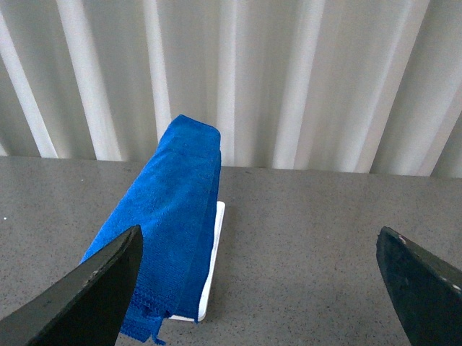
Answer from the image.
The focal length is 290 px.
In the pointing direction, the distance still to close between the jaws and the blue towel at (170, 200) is 20 centimeters.
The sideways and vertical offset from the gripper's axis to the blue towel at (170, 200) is 8 centimeters to the left and 12 centimeters down.
